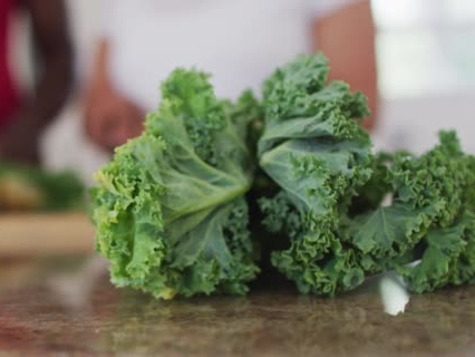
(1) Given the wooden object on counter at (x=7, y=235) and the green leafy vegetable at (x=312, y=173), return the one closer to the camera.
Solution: green leafy vegetable
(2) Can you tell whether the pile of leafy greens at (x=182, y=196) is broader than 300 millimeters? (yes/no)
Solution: no
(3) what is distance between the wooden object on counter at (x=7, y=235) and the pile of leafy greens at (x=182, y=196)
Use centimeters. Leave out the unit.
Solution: 105.9
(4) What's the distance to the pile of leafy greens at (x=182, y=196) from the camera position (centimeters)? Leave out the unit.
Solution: 97.4
